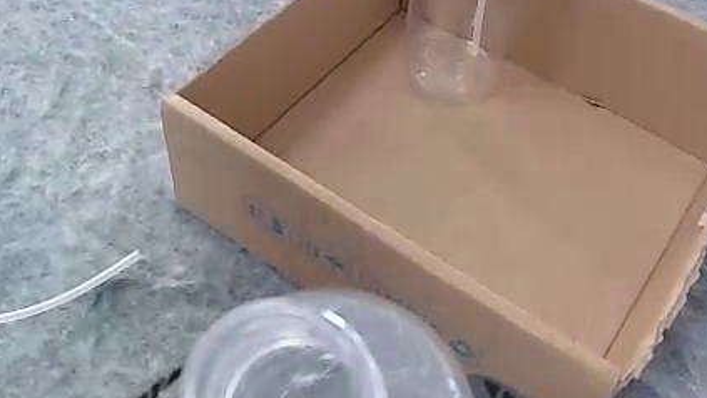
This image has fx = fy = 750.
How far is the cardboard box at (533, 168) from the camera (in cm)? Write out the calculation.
Real span: about 16.2 cm
Edge pixels: (263, 25), (700, 256)
Apparent span = sqrt((700 - 263)^2 + (256 - 25)^2) = 494 px
Depth = focal length * real span / apparent span = 750 * 16.2 / 494 = 24.6 cm
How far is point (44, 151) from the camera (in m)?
0.28
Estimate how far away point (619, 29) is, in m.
0.29
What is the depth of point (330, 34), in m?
0.30
